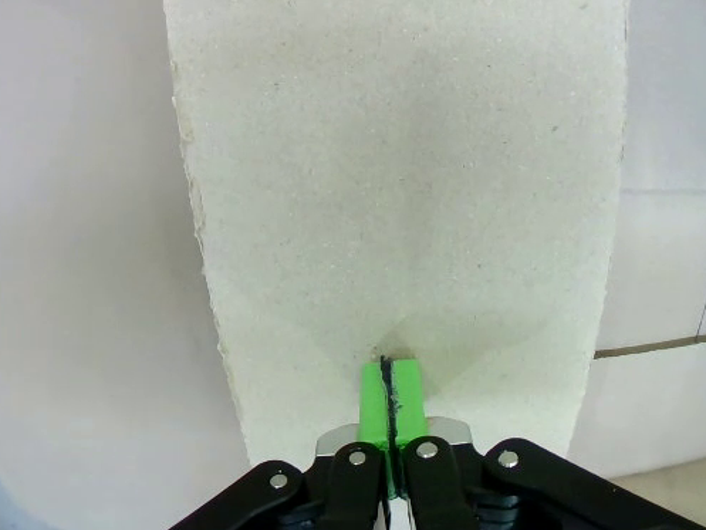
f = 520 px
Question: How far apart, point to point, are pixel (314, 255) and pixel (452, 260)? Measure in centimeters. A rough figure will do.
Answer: roughly 4 cm

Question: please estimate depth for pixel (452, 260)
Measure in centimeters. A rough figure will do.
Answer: roughly 14 cm

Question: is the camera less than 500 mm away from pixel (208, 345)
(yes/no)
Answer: yes

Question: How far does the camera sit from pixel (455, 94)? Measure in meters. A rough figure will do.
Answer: roughly 0.12 m

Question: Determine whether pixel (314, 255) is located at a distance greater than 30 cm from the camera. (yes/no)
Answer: no

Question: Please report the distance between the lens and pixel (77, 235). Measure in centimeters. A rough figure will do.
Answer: roughly 26 cm

